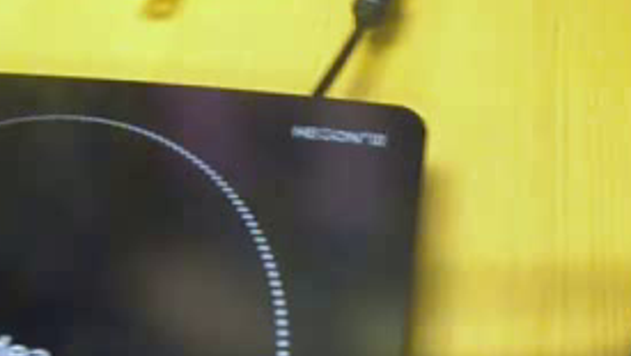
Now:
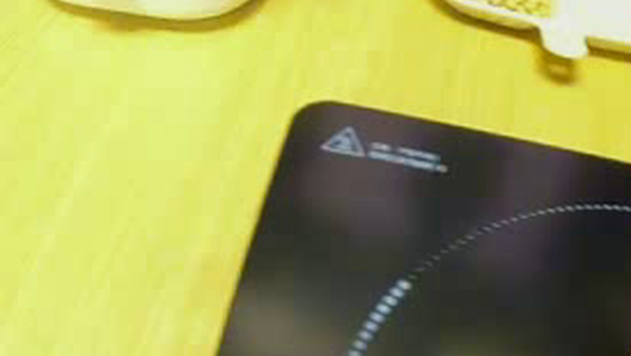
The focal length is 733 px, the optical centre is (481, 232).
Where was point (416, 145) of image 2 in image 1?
out of view
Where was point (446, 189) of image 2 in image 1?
out of view
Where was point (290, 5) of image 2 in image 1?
out of view
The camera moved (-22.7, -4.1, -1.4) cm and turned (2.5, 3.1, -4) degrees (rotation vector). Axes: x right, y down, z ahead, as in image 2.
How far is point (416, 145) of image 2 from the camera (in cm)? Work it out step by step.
Same point in image 1: out of view, so can't triangulate
Depth ~ 25.0 cm
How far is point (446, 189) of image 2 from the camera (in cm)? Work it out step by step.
Same point in image 1: out of view, so can't triangulate
Depth ~ 24.1 cm
